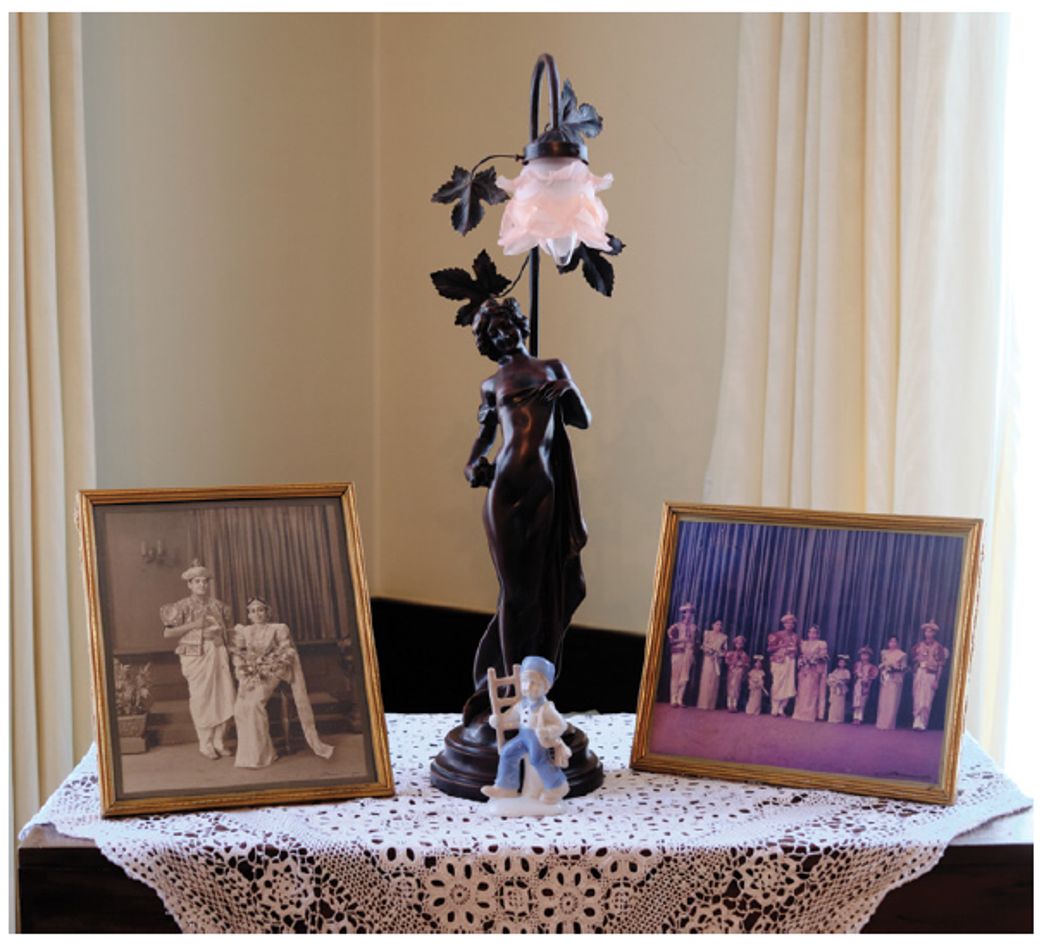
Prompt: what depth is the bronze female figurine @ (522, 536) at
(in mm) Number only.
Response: 1559

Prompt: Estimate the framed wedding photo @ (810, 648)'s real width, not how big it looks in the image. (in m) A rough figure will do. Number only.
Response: 0.28

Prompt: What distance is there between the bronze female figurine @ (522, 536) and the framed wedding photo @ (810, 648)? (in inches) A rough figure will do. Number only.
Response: 11

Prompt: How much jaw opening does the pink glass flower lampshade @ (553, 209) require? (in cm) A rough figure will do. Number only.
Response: 10

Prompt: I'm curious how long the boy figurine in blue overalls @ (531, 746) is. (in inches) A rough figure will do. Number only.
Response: 5

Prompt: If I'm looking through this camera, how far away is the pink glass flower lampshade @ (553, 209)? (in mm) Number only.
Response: 1547

